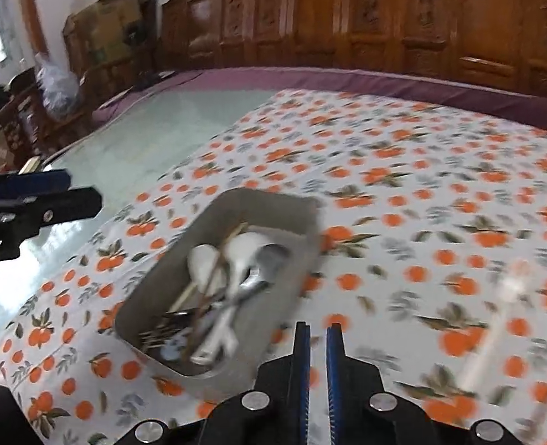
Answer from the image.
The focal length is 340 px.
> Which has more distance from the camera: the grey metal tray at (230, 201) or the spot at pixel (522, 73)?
spot at pixel (522, 73)
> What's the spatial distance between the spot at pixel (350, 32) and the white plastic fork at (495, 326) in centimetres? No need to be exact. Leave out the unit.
132
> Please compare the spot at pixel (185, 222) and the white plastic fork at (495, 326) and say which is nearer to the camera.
white plastic fork at (495, 326)
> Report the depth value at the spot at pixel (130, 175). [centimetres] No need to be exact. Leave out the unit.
61
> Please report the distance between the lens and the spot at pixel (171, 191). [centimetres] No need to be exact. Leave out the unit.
52
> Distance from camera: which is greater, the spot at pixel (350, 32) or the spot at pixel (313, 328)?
spot at pixel (350, 32)
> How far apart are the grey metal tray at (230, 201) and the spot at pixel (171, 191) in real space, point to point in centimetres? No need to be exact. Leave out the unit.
18
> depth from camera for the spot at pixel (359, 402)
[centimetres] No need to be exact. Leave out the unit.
8
